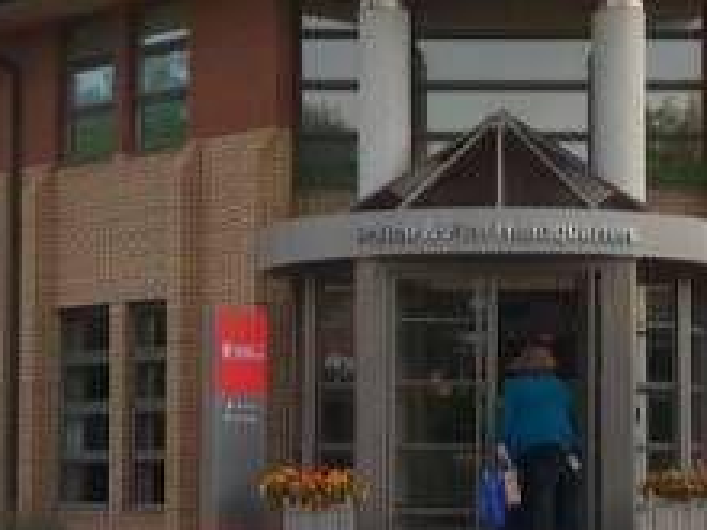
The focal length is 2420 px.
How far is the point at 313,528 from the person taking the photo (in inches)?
797

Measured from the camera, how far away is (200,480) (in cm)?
2393

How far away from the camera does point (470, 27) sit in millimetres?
23653

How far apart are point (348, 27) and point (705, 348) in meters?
4.74

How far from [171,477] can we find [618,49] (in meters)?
6.17

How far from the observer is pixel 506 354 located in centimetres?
2136

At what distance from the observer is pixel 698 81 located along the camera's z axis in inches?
928

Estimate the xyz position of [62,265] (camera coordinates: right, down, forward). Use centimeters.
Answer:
(-308, 0, 2606)

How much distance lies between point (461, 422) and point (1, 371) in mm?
7233

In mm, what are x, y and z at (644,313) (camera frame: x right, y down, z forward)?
(2689, 449, 22328)

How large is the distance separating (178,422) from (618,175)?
514 cm

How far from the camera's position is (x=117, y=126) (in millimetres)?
25571

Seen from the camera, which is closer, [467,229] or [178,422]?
[467,229]

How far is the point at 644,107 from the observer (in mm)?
23074

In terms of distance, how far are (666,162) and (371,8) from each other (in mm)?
3285

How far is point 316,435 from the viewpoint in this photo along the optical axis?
22687mm

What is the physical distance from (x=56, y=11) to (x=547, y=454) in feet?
28.8

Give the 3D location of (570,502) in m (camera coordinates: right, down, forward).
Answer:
(1.92, 2.10, 21.41)

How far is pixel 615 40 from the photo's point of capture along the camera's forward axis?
884 inches
